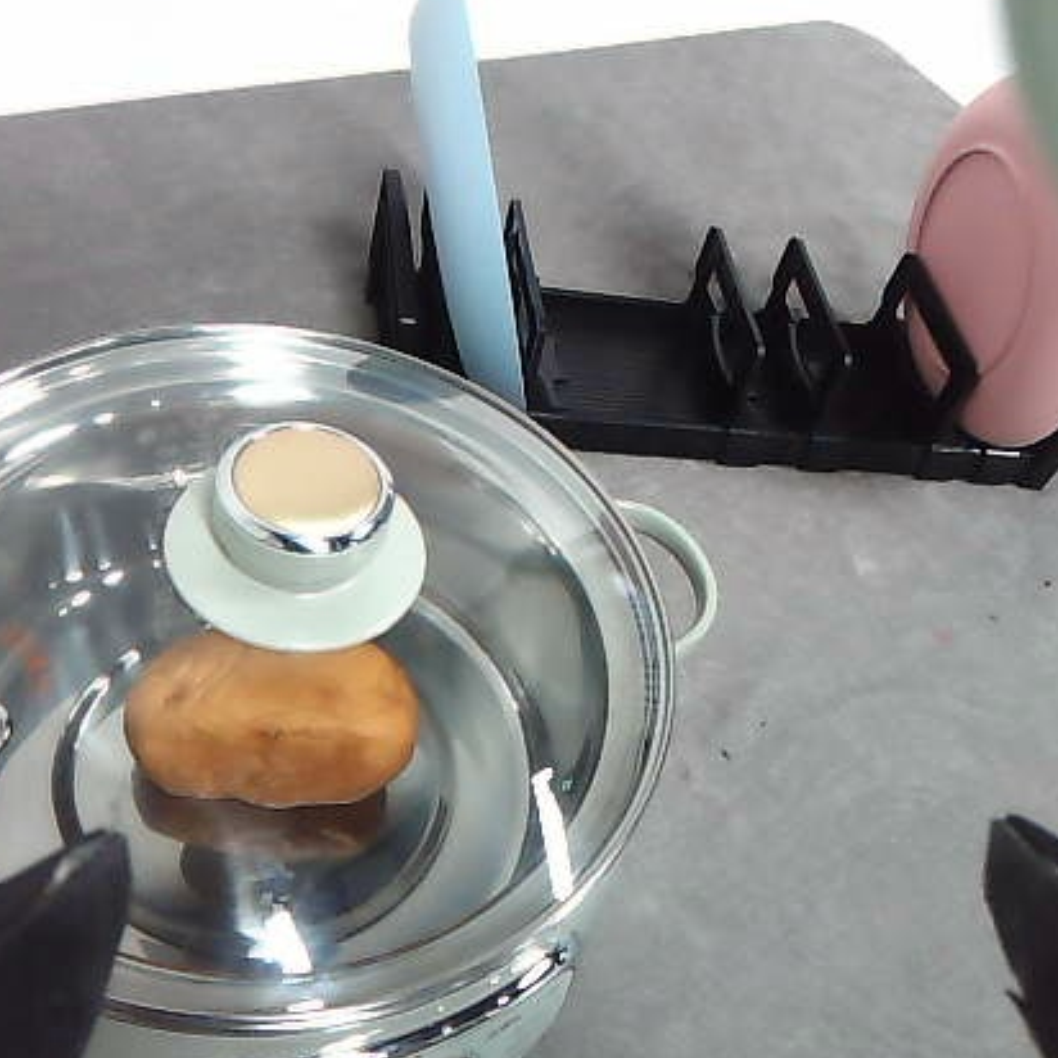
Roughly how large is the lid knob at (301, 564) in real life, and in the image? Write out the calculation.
Physical size ≈ 6.2 cm
Opposite edges: (232, 441), (347, 645)
Apparent size = sqrt((347 - 232)^2 + (645 - 441)^2) = 234 px
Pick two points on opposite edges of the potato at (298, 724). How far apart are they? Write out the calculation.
Physical size ≈ 9.3 cm
Opposite edges: (126, 710), (415, 734)
Apparent size = sqrt((415 - 126)^2 + (734 - 710)^2) = 290 px
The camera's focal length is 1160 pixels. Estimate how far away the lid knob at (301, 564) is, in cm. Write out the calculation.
Distance from the camera = focal length * physical size / apparent size = 1160 * 6.2 / 234 = 30.7 cm
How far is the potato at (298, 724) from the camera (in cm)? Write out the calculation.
Distance from the camera = focal length * physical size / apparent size = 1160 * 9.3 / 290 = 37.2 cm
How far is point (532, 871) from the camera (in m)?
0.330
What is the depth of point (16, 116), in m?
0.682
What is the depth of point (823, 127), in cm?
93.9
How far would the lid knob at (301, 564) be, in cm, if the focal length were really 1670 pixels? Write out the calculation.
Distance from the camera = focal length * physical size / apparent size = 1670 * 6.2 / 234 = 44.2 cm
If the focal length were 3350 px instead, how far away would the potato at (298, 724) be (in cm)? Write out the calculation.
Distance from the camera = focal length * physical size / apparent size = 3350 * 9.3 / 290 = 107.4 cm
